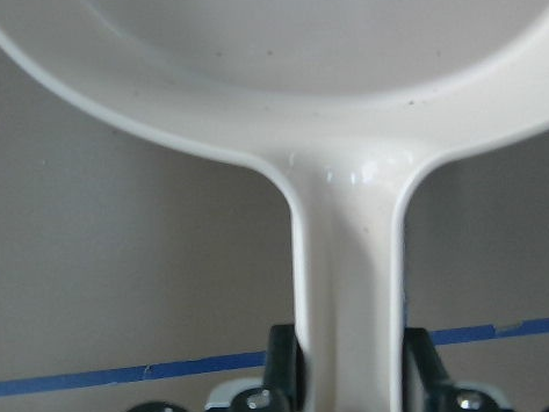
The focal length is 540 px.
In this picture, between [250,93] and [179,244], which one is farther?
[179,244]

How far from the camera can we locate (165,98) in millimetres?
178

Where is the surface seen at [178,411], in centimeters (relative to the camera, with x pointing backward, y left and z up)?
(-10.3, 1.8, -3.9)

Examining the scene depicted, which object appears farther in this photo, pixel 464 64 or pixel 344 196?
pixel 464 64

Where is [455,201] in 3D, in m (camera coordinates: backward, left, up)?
(-0.267, -0.092, 0.002)

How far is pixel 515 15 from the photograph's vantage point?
190 mm

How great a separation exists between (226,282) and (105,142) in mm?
90

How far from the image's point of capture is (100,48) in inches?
7.08

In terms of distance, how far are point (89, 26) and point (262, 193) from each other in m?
0.11

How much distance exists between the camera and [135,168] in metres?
0.26

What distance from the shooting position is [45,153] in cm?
25.9

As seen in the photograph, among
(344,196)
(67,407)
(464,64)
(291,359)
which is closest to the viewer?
(291,359)

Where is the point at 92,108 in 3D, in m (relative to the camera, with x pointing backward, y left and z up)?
(-0.157, 0.051, 0.027)

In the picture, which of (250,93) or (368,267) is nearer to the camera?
(368,267)

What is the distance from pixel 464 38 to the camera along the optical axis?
0.19 m

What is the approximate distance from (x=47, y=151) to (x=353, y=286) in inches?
6.88

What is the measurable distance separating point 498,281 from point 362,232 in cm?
16.2

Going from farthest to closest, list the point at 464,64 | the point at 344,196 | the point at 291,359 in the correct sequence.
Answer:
the point at 464,64, the point at 344,196, the point at 291,359

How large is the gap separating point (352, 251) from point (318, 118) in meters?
0.05

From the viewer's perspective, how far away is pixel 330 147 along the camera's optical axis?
0.519 feet

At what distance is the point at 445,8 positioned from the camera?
0.634 ft

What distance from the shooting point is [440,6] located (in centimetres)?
19.3

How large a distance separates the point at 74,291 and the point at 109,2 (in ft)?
0.48
